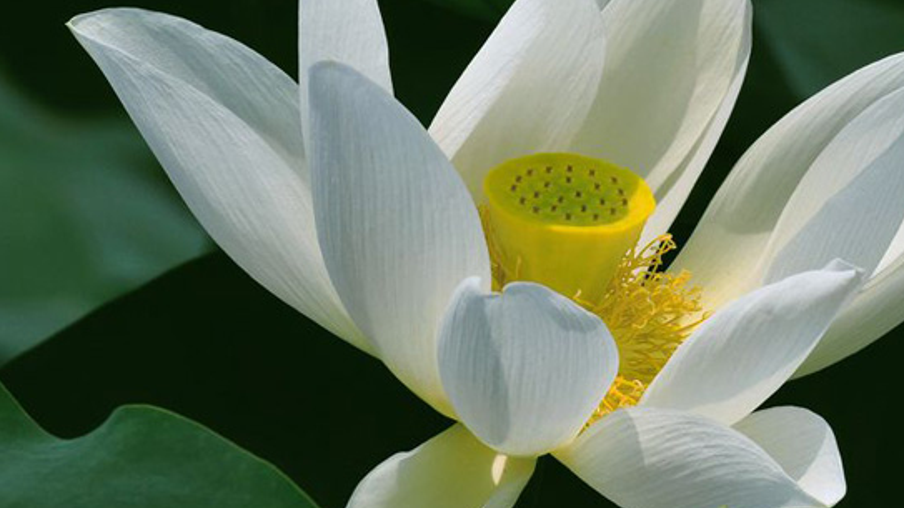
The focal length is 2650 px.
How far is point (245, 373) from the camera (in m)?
0.624
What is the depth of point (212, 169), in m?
0.528
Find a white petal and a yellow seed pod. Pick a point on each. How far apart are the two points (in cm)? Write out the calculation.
White petal: pixel (836, 110), depth ≈ 56.3 cm
Yellow seed pod: pixel (565, 220), depth ≈ 55.6 cm
Offset across the image ≈ 6.3 cm
Depth offset = 56.3 - 55.6 = 0.7 cm
Distance = sqrt(offset across the image^2 + depth offset^2) = sqrt(6.3^2 + 0.7^2) = 6.3 cm
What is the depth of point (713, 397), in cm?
51.3
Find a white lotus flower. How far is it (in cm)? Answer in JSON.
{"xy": [581, 255], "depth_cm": 55.6}
